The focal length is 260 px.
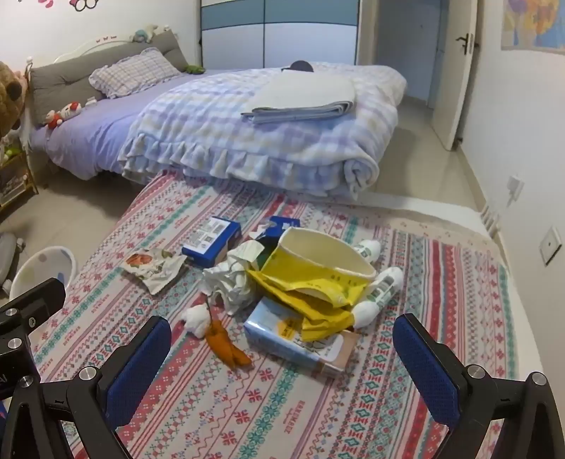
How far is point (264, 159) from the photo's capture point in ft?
1.542

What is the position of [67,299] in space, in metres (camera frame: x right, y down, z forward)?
(-0.346, 0.100, 0.306)

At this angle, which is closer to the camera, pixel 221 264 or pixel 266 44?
pixel 221 264

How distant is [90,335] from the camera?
0.889 ft

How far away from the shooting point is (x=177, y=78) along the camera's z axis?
1630 millimetres

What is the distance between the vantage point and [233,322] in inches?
12.36

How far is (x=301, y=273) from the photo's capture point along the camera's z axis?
288 mm

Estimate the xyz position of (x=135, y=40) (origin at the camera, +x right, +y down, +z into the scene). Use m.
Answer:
(-1.232, -1.641, 1.450)

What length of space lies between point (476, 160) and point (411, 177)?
51.0 cm

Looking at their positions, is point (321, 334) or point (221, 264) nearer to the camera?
point (321, 334)

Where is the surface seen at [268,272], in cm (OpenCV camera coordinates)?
(-1.7, 3.8, 28.7)

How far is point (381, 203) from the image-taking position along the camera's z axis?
502 millimetres

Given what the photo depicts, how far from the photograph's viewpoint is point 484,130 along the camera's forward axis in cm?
116.5

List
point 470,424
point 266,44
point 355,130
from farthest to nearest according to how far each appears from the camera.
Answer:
point 266,44
point 355,130
point 470,424

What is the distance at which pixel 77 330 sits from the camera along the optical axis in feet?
0.890

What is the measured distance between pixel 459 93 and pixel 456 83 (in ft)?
0.525

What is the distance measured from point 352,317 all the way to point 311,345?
0.196 feet

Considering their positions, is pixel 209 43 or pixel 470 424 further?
pixel 209 43

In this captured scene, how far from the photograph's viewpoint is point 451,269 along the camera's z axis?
37.4 centimetres

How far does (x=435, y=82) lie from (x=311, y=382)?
3.462m

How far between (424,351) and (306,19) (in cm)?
283.8

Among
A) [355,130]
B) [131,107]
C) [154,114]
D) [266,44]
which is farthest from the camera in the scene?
[266,44]

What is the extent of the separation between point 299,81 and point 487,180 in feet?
3.707
